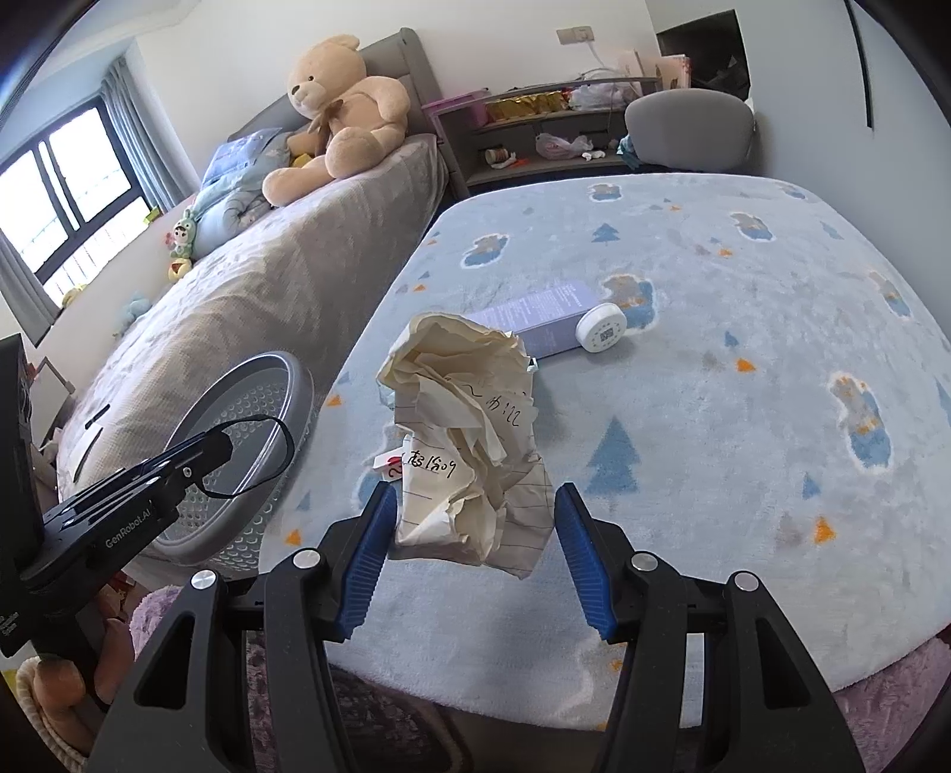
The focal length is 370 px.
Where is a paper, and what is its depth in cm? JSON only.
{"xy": [476, 487], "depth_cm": 9.7}
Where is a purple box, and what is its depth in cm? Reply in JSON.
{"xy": [546, 317], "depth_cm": 25.6}
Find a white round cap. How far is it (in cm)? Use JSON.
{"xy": [602, 326], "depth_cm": 24.0}
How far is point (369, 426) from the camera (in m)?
0.285
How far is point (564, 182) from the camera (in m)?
0.536
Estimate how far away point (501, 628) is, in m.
0.160
